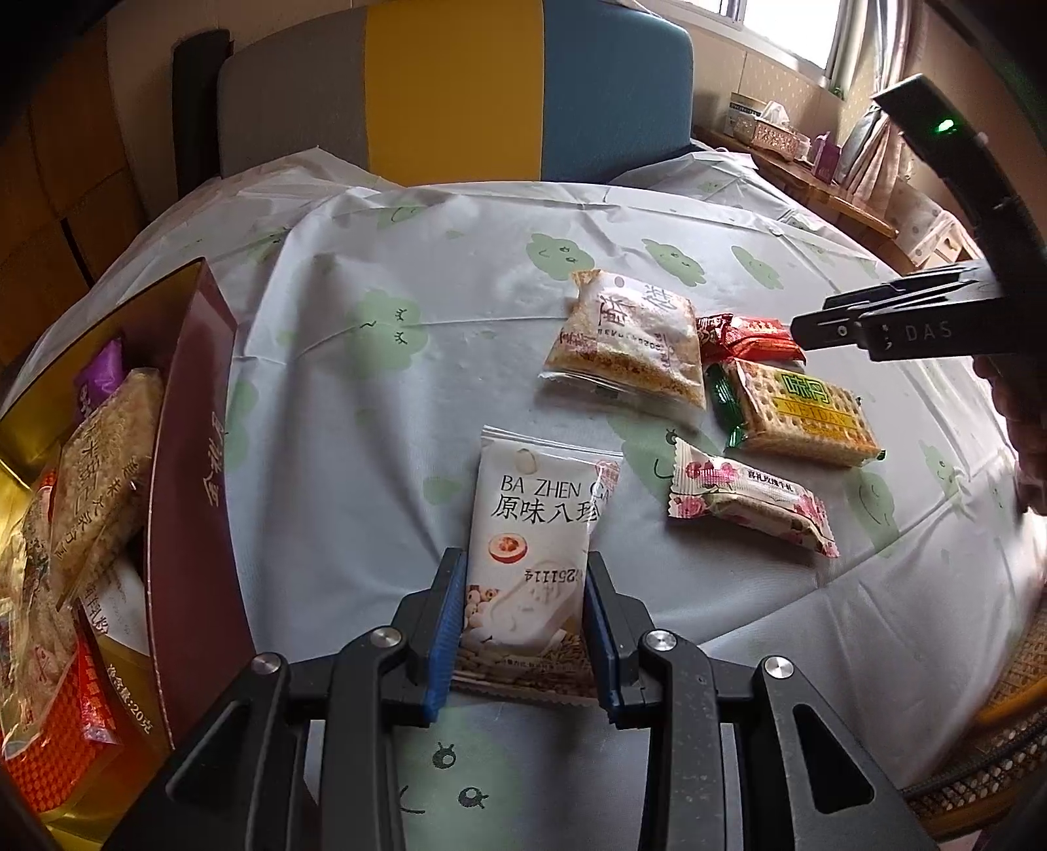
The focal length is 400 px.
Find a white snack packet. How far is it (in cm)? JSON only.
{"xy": [544, 523], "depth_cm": 12.1}
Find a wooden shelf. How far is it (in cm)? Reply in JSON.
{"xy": [817, 190], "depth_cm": 57.9}
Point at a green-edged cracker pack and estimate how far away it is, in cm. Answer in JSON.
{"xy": [798, 412], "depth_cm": 15.8}
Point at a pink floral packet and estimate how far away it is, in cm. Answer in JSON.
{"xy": [753, 504], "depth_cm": 13.0}
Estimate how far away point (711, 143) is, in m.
0.802
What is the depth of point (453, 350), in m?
0.181
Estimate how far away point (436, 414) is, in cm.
15.9
